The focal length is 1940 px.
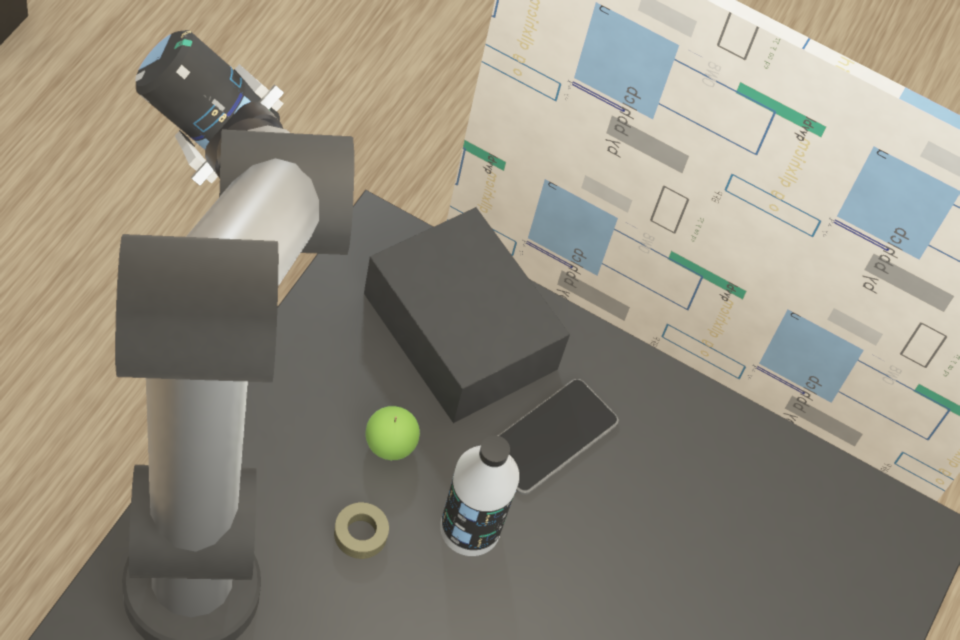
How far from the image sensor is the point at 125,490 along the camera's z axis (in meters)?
2.924

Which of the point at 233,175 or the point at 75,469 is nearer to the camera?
the point at 233,175

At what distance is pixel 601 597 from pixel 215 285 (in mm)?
815

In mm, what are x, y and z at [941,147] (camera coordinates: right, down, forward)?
(547, -205, 2298)

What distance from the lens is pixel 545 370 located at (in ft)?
7.291

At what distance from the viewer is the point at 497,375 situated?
2148 millimetres

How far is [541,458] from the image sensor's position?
7.129 feet

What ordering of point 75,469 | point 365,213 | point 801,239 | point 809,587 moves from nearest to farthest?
1. point 809,587
2. point 365,213
3. point 801,239
4. point 75,469

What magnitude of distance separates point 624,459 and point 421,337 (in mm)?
270

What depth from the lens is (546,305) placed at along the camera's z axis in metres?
2.189

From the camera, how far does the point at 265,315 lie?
1.437m

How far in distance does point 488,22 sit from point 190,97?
1.578 meters

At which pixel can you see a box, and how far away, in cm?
(465, 314), 216.9 cm

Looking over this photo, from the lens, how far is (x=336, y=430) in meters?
2.165

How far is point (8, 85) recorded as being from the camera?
3273mm

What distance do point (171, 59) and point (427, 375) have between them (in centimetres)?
47.4

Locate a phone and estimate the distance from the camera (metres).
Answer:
(557,433), 2.192 metres

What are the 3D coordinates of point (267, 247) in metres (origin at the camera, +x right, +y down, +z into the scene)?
(-0.161, -0.055, 1.467)

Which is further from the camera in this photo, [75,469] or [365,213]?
[75,469]
